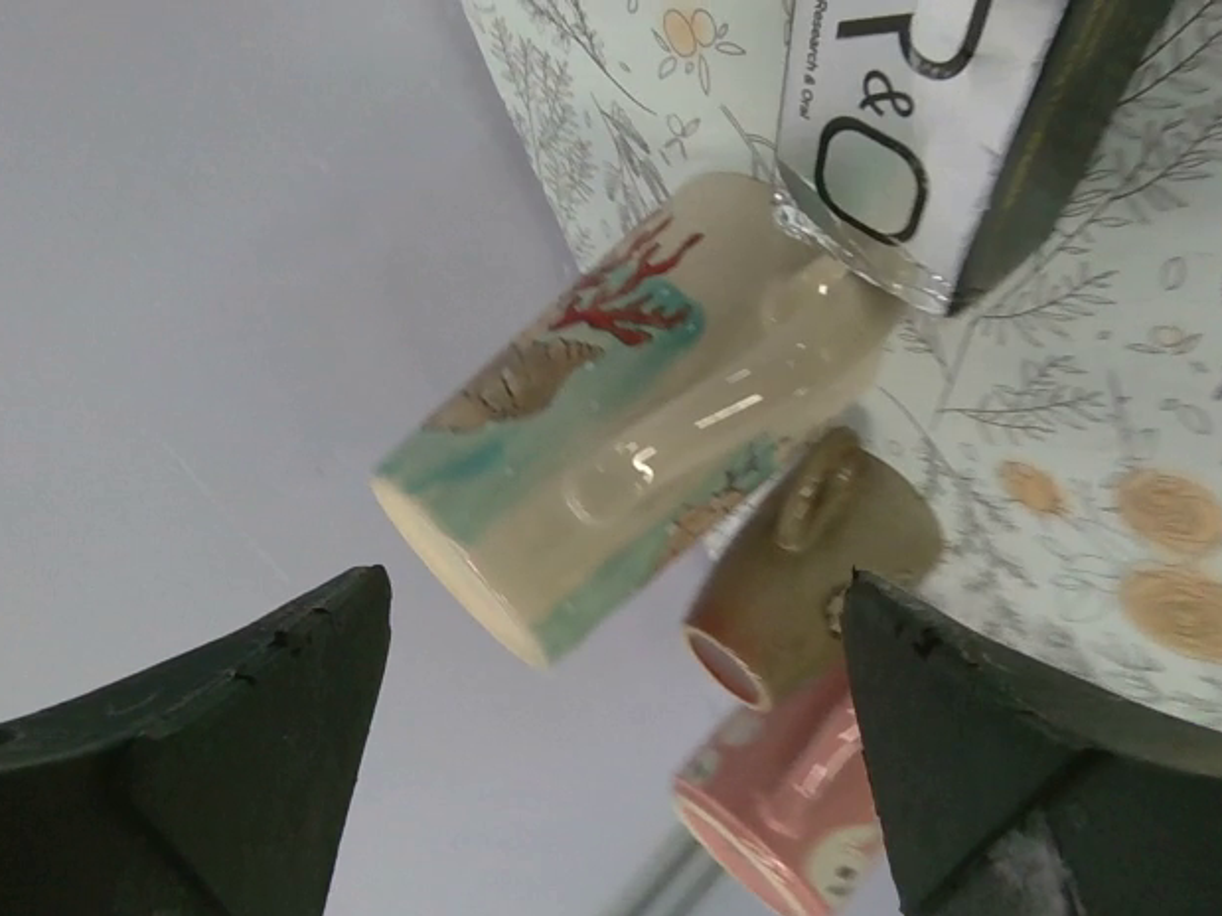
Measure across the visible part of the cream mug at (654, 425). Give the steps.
Real size ≈ 7.7 cm
Edge pixels: (548, 310), (731, 509)
Apparent size = √((731 - 548)² + (509 - 310)²) = 270 px
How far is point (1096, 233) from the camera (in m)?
0.19
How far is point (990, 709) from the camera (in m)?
0.09
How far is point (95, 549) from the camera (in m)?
0.28
